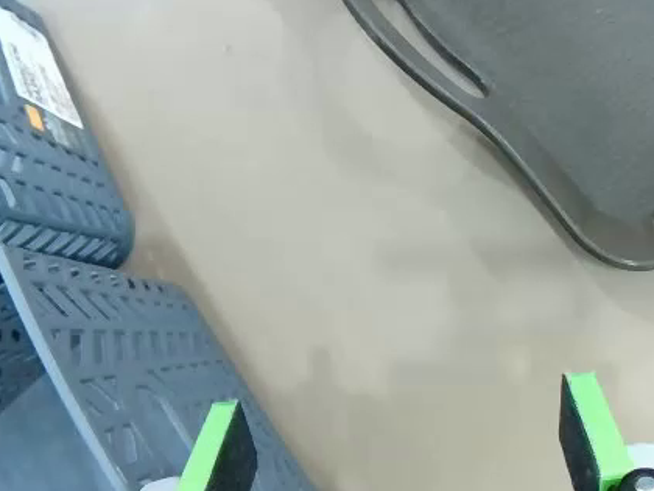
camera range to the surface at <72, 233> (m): 0.233
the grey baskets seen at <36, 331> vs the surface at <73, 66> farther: surface at <73, 66>
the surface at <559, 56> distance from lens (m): 0.232
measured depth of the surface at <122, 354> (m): 0.182
